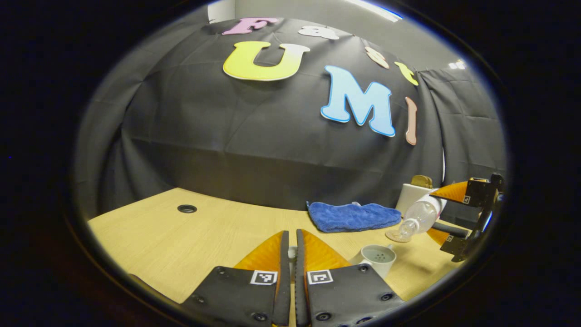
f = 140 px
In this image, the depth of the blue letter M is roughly 0.49 m.
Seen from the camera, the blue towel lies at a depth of 0.41 m.
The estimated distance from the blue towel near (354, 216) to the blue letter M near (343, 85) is 0.58 m.
